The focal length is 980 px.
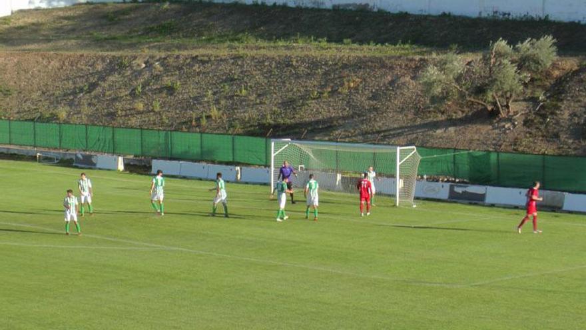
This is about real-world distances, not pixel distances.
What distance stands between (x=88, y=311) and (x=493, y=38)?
54449 mm

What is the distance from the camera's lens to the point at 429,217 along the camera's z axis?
4084 centimetres

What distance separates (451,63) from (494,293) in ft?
125

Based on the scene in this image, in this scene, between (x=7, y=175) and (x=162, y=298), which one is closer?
(x=162, y=298)

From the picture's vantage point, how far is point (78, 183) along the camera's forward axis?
133 ft

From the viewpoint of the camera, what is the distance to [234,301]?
80.8 feet

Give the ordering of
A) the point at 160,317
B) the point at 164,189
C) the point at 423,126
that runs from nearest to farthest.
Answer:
the point at 160,317 → the point at 164,189 → the point at 423,126

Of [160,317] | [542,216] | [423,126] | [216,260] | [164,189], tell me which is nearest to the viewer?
[160,317]

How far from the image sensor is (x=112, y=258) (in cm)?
3086

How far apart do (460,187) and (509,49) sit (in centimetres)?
1956

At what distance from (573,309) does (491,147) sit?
35.0 meters

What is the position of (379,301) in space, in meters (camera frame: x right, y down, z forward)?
(2.20, 3.43, 24.64)

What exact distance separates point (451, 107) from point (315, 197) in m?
26.9

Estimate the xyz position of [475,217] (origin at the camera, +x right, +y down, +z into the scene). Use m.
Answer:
(7.71, 2.22, 41.16)

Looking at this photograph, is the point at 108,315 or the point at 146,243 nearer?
the point at 108,315

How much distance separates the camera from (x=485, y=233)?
119ft

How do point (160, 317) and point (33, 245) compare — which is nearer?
point (160, 317)

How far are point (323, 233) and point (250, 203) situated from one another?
974cm

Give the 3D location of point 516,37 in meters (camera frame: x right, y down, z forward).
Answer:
(16.25, -9.25, 70.94)

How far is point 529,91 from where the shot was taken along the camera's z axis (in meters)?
63.0

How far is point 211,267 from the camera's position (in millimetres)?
29375

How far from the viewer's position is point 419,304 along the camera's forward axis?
24188 mm

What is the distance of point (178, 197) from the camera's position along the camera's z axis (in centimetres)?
4747
